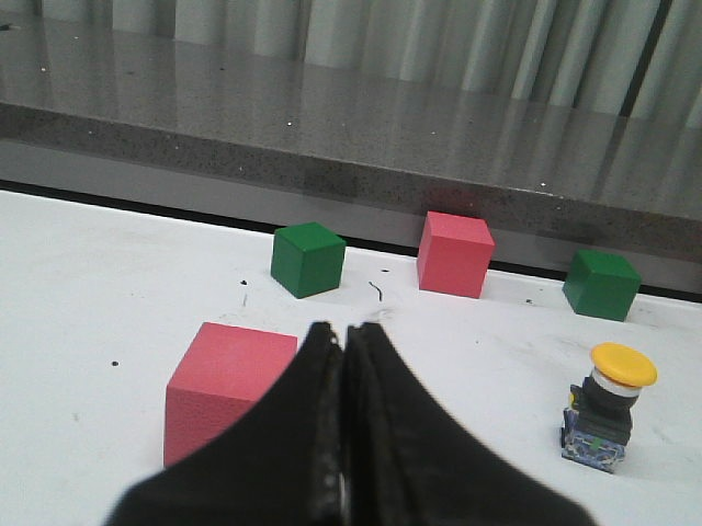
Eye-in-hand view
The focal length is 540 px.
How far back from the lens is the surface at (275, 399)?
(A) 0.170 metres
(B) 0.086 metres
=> B
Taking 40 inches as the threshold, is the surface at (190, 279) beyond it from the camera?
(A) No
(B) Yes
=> A
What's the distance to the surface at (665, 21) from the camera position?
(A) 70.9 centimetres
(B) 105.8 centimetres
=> B
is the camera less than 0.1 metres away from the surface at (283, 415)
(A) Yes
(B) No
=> A
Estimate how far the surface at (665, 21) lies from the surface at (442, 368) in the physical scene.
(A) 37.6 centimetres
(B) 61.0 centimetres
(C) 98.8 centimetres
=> C
